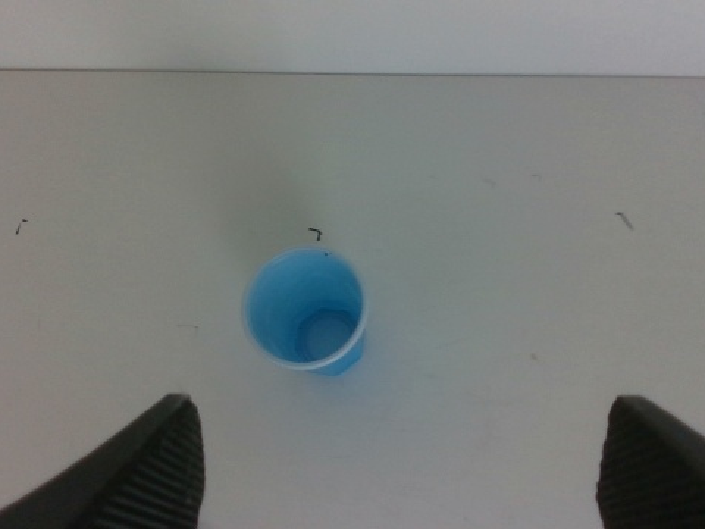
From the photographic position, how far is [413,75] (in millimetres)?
512

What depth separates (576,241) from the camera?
0.439 metres

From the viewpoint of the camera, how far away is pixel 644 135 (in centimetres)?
46.4

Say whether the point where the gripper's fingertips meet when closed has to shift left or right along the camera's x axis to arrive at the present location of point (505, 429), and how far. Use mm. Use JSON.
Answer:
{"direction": "right", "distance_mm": 84}

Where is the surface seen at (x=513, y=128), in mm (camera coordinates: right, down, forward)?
(116, -98, 481)

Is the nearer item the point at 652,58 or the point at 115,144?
the point at 652,58

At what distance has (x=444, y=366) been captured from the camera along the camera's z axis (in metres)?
0.419

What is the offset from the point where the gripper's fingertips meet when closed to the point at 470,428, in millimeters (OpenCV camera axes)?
(63, 67, 283)

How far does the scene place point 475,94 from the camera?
1.632 ft

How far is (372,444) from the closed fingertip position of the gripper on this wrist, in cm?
29.8

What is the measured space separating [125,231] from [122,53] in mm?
149

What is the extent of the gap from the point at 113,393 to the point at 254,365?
0.096m

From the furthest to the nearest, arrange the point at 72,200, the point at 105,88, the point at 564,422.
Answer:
the point at 105,88 > the point at 72,200 > the point at 564,422

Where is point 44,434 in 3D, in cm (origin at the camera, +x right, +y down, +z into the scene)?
(-20.1, 11.1, 43.8)

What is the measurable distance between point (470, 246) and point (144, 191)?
24.6 cm

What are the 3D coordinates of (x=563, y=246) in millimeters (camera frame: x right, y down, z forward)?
(140, -12, 439)

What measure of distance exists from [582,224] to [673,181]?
6.9cm

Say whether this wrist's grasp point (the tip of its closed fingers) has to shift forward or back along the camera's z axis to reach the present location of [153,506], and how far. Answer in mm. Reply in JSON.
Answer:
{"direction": "back", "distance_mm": 23}

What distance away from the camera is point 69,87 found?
55.2cm

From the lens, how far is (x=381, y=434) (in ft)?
1.338

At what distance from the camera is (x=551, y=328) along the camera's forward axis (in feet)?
1.374

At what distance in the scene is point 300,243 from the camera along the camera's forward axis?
1.529ft

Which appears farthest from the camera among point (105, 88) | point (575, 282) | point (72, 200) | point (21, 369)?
point (105, 88)

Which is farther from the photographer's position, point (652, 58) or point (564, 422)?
point (652, 58)

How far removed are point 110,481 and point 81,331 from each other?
410 millimetres

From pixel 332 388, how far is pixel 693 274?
24.0 centimetres

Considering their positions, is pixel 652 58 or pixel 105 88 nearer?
pixel 652 58
